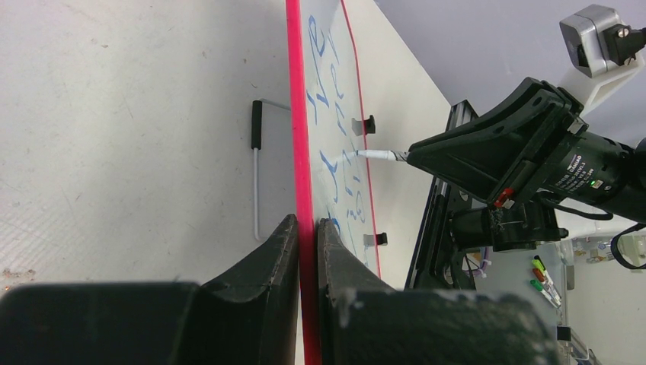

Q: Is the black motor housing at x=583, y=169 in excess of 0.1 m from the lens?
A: Yes
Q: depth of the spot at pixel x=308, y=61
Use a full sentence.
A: The spot at pixel x=308, y=61 appears at a camera distance of 0.163 m.
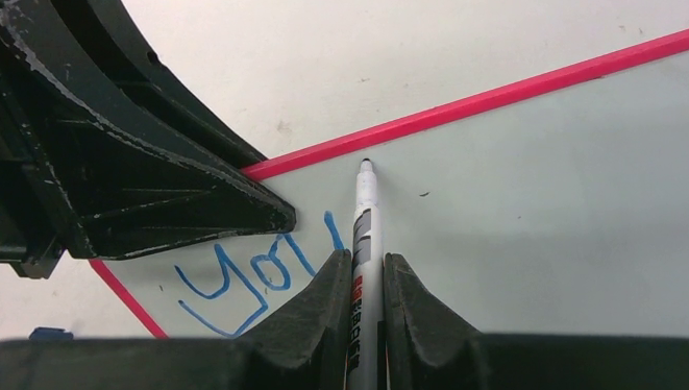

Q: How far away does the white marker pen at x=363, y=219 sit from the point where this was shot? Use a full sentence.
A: From where the picture was taken, the white marker pen at x=363, y=219 is about 0.153 m away.
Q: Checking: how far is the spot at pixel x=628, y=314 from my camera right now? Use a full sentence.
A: By my estimate, the spot at pixel x=628, y=314 is 0.224 m from the camera.
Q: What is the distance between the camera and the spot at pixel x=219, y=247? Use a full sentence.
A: From the lens, the spot at pixel x=219, y=247 is about 0.216 m away.
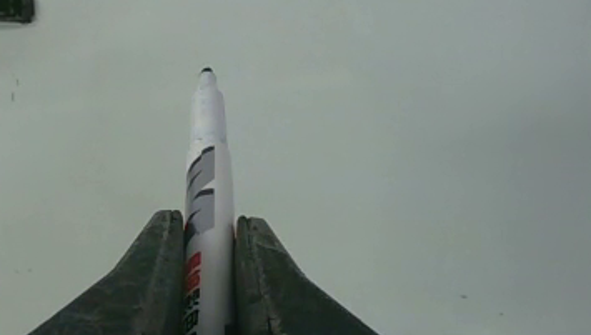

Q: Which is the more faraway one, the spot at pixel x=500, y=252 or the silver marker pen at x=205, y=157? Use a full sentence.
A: Of the spot at pixel x=500, y=252 and the silver marker pen at x=205, y=157, the more distant from the viewpoint is the spot at pixel x=500, y=252.
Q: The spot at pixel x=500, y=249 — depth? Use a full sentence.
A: The estimated depth of the spot at pixel x=500, y=249 from the camera is 0.326 m.
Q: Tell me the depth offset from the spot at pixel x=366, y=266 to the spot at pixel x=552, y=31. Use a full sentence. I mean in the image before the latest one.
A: Measured from the camera, the spot at pixel x=552, y=31 sits behind the spot at pixel x=366, y=266 by 0.310 m.
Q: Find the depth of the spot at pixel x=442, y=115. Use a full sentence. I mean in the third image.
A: By my estimate, the spot at pixel x=442, y=115 is 0.319 m from the camera.
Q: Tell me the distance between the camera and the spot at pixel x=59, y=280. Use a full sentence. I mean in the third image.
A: The distance between the lens and the spot at pixel x=59, y=280 is 0.397 m.
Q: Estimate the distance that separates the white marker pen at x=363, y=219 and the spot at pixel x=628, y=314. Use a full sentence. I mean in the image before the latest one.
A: In the real scene, the white marker pen at x=363, y=219 and the spot at pixel x=628, y=314 are separated by 0.168 m, point to point.
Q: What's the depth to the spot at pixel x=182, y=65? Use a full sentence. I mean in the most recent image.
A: The spot at pixel x=182, y=65 appears at a camera distance of 0.353 m.
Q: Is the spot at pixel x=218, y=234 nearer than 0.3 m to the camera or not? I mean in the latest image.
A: Yes
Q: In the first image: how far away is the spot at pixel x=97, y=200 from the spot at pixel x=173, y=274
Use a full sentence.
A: The distance from the spot at pixel x=173, y=274 to the spot at pixel x=97, y=200 is 0.080 m.
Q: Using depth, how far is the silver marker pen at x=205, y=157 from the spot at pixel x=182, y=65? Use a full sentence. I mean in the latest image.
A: In the real scene, the silver marker pen at x=205, y=157 and the spot at pixel x=182, y=65 are separated by 0.209 m, point to point.
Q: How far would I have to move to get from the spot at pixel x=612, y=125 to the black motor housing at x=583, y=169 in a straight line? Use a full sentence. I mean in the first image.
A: Going straight from the spot at pixel x=612, y=125 to the black motor housing at x=583, y=169 covers 0.549 m.
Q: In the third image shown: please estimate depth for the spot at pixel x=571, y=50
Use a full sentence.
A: Measured from the camera, the spot at pixel x=571, y=50 is 0.291 m away.
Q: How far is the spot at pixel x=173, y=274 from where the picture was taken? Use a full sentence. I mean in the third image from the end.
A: By my estimate, the spot at pixel x=173, y=274 is 0.265 m from the camera.
